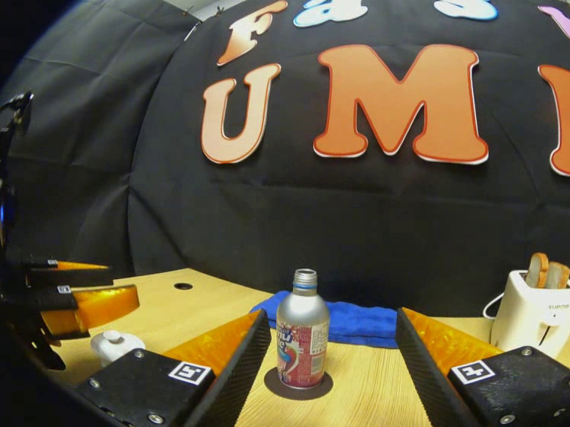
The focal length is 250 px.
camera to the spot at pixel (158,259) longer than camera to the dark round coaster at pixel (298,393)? yep
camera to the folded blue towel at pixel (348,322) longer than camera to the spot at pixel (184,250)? nope
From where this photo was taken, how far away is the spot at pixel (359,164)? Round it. approx. 47cm
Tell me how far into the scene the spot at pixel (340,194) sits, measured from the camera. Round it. approx. 50cm
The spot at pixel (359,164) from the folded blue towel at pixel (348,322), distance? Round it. approx. 36cm
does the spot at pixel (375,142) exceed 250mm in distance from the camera yep
